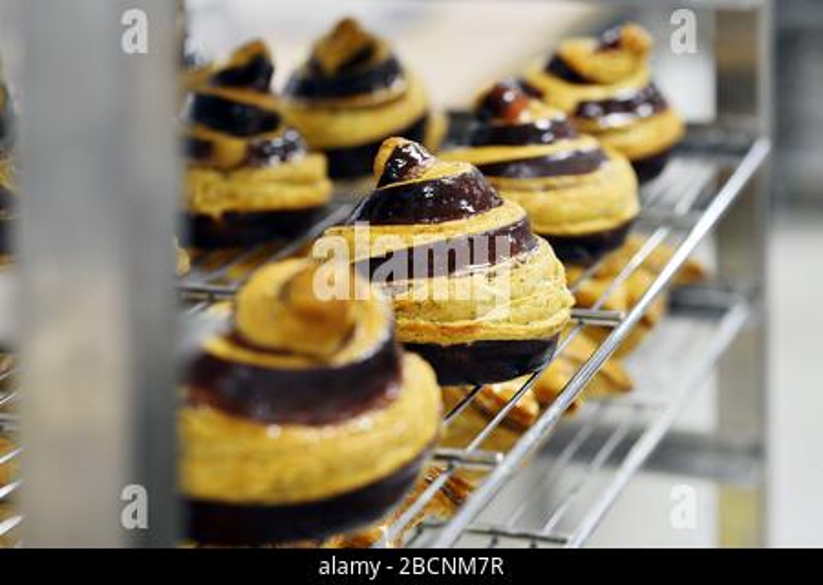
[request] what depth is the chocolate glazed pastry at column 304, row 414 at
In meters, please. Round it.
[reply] 0.74
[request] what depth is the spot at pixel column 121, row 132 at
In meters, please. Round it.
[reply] 0.63
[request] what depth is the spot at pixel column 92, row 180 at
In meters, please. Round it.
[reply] 0.63
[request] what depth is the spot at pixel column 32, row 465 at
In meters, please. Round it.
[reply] 0.65
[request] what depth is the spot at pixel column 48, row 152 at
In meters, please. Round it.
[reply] 0.63
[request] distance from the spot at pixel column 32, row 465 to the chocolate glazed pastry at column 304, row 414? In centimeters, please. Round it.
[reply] 11
